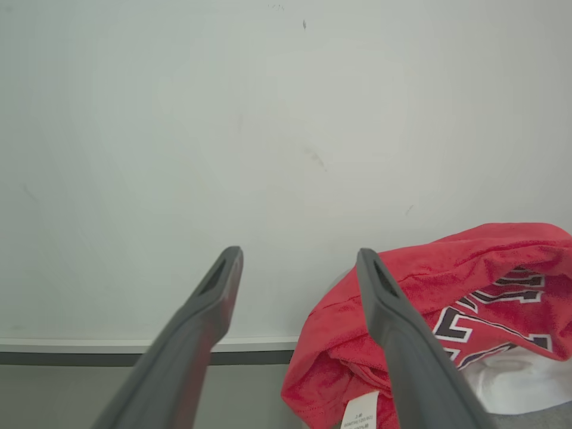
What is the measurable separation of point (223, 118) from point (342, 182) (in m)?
0.194

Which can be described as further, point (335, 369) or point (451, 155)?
point (451, 155)

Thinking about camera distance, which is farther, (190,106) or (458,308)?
(190,106)

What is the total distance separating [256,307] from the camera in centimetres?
54.2

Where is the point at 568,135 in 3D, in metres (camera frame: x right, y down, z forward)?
(0.434, -0.124, 0.419)

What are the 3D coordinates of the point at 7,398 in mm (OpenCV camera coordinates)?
(-511, 335, 508)

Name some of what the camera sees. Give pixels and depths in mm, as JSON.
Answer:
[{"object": "pale wall", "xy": [280, 149], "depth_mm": 428}]

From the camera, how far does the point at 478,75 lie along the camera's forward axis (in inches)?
15.36

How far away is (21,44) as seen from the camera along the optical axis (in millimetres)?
373

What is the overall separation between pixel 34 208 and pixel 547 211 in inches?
32.85

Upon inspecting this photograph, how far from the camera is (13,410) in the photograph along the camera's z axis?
489mm

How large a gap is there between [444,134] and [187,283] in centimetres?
48.0

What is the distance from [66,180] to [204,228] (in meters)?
0.204

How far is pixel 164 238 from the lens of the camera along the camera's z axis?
0.481m

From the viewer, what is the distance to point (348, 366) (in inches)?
8.04

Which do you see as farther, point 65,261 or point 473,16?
point 65,261

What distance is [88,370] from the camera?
571 mm

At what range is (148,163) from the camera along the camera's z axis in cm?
43.3
